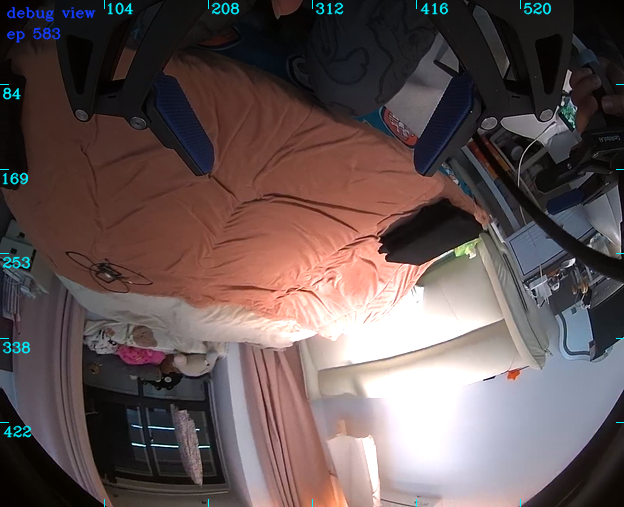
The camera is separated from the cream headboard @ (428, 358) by 1023 millimetres.
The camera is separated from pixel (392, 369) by 1169 millimetres.
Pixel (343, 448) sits 1092 millimetres from the camera.
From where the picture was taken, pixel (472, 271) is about 897 millimetres away.
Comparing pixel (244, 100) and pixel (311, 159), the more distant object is pixel (311, 159).
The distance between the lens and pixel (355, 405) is 1335 millimetres.
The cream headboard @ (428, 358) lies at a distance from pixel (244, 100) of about 1259 millimetres.
